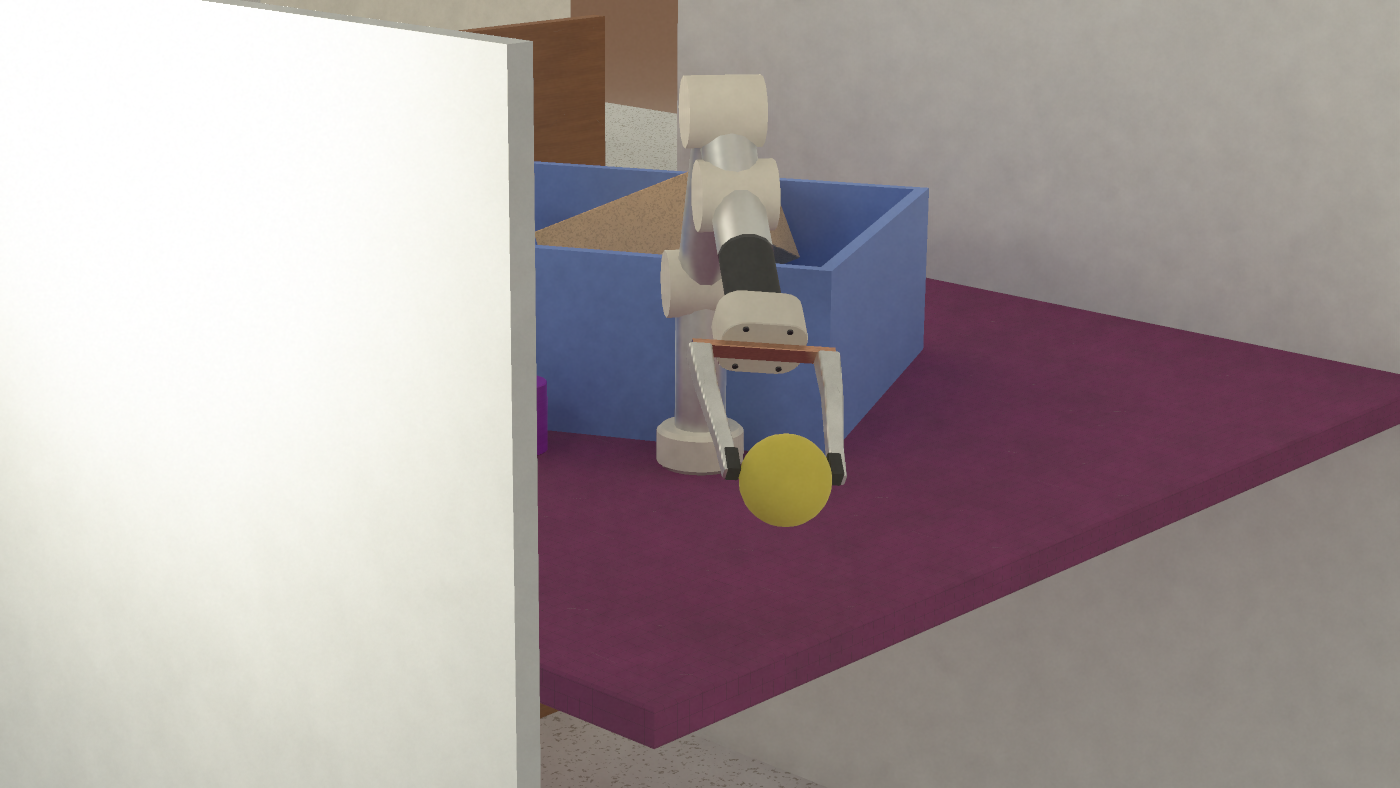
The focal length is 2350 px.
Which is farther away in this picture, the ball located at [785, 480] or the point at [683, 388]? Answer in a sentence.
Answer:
That's the point at [683, 388].
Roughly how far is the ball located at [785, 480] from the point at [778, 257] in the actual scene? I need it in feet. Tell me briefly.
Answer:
2.5ft
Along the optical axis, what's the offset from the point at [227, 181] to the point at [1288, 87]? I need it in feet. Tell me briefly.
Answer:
About 2.8ft further away.
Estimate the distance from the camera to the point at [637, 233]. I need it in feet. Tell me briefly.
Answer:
Estimated at 7.4ft.
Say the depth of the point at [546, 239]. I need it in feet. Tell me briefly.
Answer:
Maybe 7.4ft.
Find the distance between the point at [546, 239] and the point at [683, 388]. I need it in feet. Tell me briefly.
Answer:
Best guess: 1.0ft.
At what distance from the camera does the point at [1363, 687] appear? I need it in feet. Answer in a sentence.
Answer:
Its depth is about 8.1ft.
